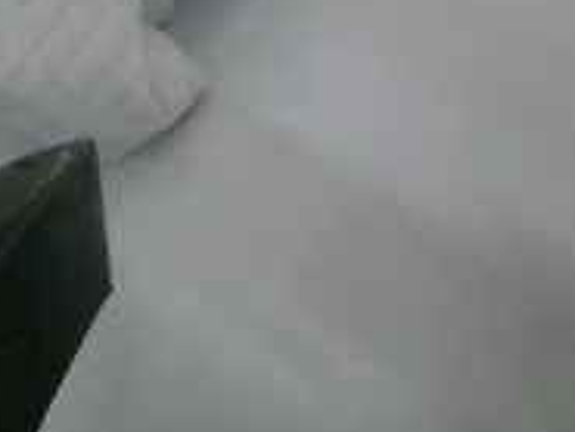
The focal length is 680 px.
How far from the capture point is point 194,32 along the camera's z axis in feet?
0.53

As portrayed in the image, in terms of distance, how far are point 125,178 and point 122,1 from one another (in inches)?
1.59

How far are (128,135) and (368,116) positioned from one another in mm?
51

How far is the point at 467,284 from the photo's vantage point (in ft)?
0.42

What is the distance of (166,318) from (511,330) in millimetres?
67

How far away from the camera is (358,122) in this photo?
0.474 feet

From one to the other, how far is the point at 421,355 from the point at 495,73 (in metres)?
0.06

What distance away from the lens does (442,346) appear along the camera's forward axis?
126 millimetres

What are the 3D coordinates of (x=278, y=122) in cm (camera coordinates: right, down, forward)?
(-0.2, -2.1, 14.9)

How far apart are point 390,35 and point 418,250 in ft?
0.17

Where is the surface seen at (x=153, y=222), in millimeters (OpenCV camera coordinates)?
(-28, 1, 147)

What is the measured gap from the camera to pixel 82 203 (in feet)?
0.30

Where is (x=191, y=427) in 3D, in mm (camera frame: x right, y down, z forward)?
(-18, 39, 131)

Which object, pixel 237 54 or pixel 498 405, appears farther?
pixel 237 54

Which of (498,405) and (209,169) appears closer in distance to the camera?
(498,405)

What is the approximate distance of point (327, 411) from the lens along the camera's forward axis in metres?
0.13

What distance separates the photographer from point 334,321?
0.13m

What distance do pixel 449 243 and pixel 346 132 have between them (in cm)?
3.3

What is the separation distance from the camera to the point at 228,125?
5.95 inches

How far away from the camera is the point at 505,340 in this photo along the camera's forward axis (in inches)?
4.87
